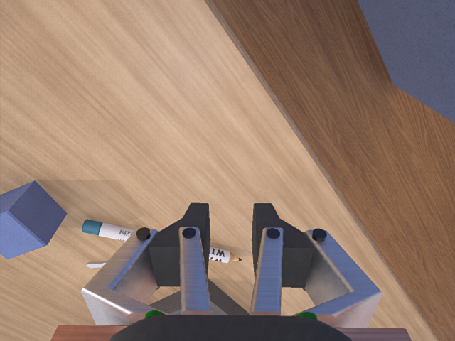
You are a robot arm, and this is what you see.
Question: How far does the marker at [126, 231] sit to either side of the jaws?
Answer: left by 9.1 cm

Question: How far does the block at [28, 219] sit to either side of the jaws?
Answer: left by 14.9 cm

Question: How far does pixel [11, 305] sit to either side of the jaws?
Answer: left by 24.4 cm

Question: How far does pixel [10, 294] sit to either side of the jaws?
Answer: left by 23.7 cm

